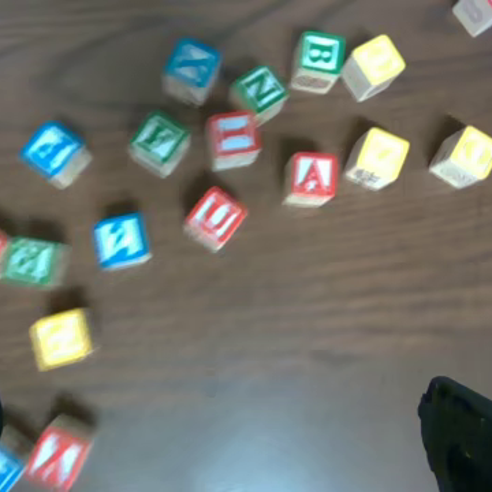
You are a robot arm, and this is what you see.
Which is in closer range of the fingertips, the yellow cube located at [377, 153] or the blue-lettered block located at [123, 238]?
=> the blue-lettered block
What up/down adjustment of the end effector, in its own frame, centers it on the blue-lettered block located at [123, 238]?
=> down by 5.2 centimetres
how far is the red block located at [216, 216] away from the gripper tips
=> 21.0 centimetres
